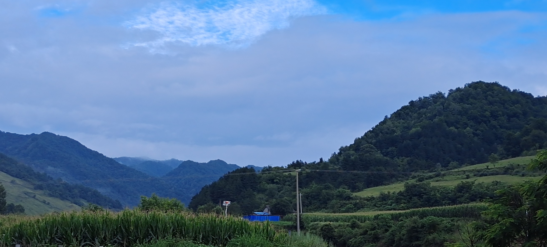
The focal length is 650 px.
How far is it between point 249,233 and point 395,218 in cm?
3567

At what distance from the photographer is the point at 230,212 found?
78384 mm

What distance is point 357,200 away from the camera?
79.3 m

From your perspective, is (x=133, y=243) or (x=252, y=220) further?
(x=252, y=220)

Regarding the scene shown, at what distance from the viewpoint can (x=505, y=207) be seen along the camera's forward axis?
20.5m

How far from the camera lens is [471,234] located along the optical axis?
25.9 m

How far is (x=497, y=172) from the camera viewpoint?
7866 centimetres

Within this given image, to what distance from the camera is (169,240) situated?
24.6 meters

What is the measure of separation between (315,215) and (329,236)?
58.8ft

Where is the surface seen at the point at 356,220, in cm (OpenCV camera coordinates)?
(797, 936, 6291)

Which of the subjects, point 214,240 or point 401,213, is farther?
point 401,213

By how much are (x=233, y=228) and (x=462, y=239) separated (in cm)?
934

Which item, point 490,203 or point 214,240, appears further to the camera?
point 214,240

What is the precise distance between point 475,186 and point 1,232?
184 ft

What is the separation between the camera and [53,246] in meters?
23.1

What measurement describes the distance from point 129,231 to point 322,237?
105ft

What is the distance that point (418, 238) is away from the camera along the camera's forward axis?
160 ft

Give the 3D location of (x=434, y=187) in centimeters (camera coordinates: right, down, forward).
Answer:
(1825, 734, 7470)

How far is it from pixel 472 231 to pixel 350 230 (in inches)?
1050

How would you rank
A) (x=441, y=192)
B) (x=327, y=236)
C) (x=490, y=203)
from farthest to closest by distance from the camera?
(x=441, y=192)
(x=327, y=236)
(x=490, y=203)

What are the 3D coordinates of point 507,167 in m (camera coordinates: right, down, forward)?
(27.50, 5.24, 77.58)

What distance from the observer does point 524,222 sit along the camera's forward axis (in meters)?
19.8

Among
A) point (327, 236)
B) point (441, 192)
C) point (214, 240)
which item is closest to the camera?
point (214, 240)
